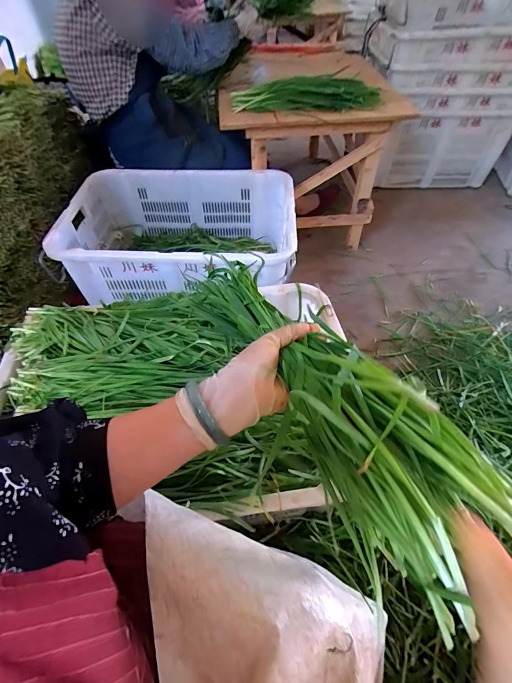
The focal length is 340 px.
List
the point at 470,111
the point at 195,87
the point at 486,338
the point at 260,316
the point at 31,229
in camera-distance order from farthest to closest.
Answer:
the point at 470,111 → the point at 195,87 → the point at 486,338 → the point at 31,229 → the point at 260,316

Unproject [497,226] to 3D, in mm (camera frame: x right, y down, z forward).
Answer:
(1142, -543, 1629)

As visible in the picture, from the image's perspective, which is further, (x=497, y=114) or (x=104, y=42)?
(x=497, y=114)

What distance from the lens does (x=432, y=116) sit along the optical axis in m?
1.599

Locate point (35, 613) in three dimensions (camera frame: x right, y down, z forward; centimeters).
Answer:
(-11.7, 14.5, 18.0)

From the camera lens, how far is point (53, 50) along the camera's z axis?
6.064 feet

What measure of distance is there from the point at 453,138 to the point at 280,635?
2.075 meters

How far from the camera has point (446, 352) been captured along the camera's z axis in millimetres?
1137

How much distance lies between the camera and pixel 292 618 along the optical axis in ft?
1.054

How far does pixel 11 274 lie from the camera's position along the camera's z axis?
0.919 m

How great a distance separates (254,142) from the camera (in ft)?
3.765

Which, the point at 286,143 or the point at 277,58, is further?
the point at 286,143

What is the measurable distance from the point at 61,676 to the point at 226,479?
36.9 centimetres

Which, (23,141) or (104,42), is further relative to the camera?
(104,42)

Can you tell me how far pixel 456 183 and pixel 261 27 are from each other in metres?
1.242

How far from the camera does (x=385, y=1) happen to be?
1562 mm

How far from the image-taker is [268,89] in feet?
3.577

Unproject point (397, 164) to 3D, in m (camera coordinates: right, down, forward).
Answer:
(0.723, -0.909, 1.761)

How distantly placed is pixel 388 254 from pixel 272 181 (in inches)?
24.75

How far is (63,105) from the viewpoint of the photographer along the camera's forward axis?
45.74 inches

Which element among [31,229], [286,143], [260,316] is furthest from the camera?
[286,143]

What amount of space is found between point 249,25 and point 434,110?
0.922 metres

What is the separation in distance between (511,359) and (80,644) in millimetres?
1306
